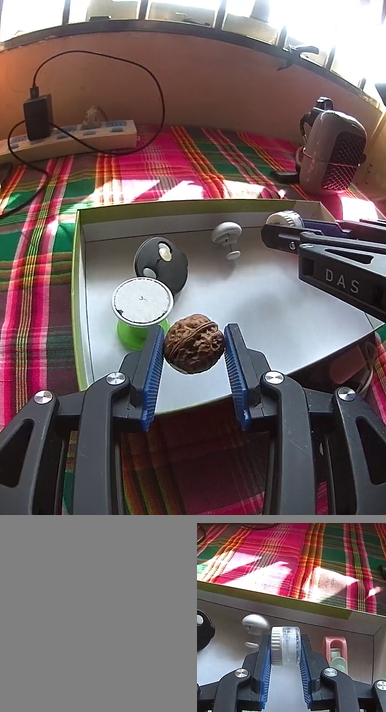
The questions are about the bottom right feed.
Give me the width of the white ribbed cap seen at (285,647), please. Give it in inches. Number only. 0.7
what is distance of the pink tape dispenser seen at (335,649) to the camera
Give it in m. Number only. 0.132
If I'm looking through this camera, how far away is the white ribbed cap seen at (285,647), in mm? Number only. 102
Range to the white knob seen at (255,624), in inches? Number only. 5.8
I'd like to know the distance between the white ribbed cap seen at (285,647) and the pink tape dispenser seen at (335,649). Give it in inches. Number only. 2.1
